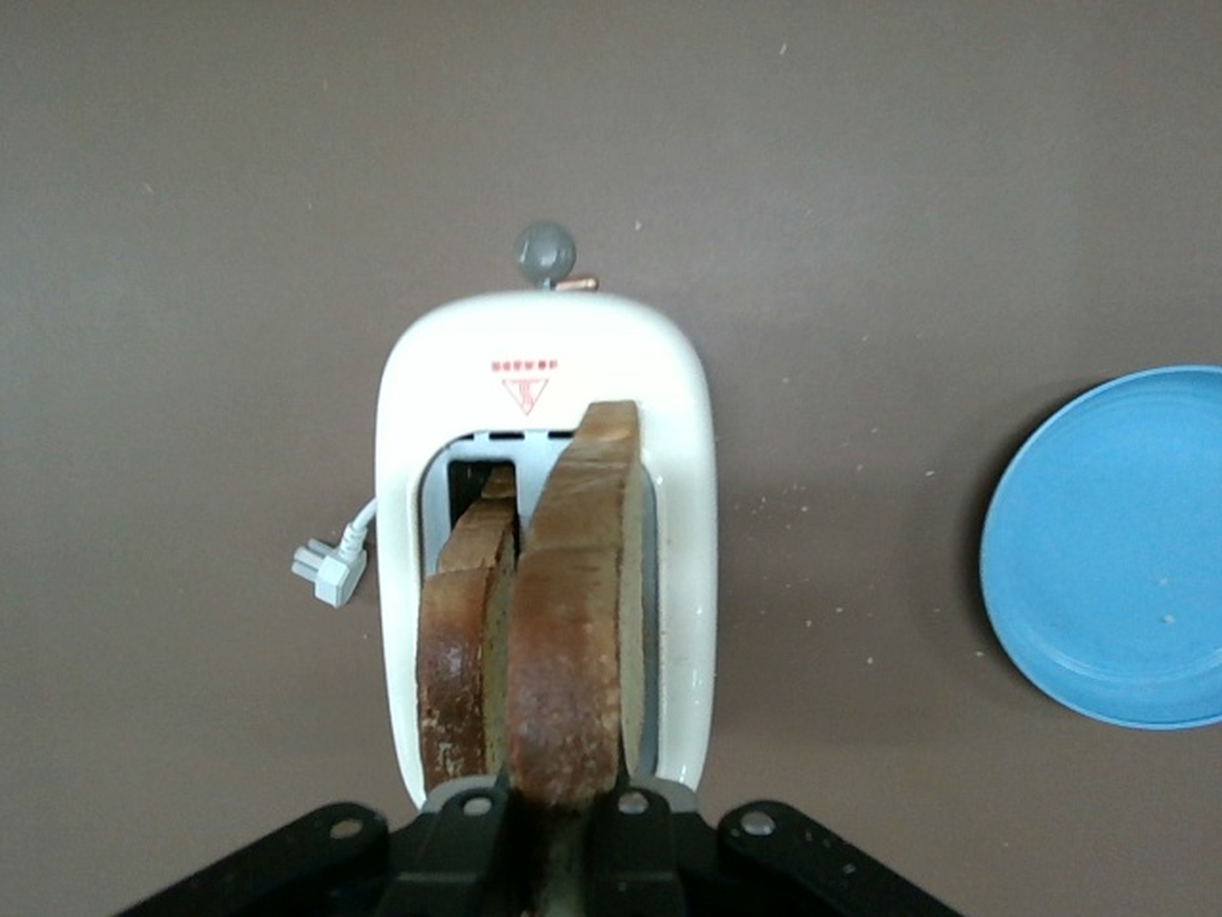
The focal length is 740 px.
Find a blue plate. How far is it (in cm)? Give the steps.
Position in the image: (1100, 549)
Opposite edges: (1101, 386), (1101, 719)
Apparent size = 719 - 386 = 333 px
Actual size ≈ 18.5 cm
Distance = focal length × actual size / apparent size = 740 × 18.5 / 333 = 41.1 cm
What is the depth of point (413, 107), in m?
0.414
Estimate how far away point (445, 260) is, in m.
0.424
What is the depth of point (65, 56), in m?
0.424
